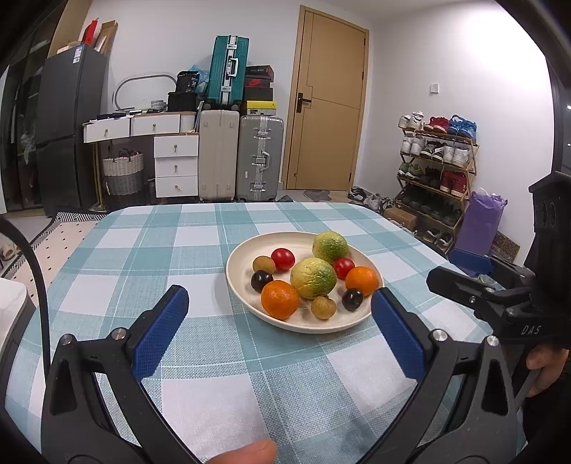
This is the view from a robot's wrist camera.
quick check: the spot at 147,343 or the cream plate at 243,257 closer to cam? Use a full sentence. Looking at the spot at 147,343 and the cream plate at 243,257, the camera sits closer to the spot at 147,343.
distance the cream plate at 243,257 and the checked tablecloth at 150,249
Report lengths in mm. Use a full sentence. The actual distance between the cream plate at 243,257 and the checked tablecloth at 150,249 is close to 180 mm.
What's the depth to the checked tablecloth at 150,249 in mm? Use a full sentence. Looking through the camera, the checked tablecloth at 150,249 is about 348 mm away.
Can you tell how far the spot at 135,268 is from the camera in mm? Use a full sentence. In this image, the depth of the spot at 135,268 is roughly 291 mm.
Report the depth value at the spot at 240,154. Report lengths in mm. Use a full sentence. The distance between the lens and the spot at 240,154 is 1770 mm.
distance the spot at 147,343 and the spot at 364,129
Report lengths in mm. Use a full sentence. The straight-line distance between the spot at 147,343 and the spot at 364,129 is 3019 mm.
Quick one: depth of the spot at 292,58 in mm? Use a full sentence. In camera coordinates, the spot at 292,58 has a depth of 1925 mm.
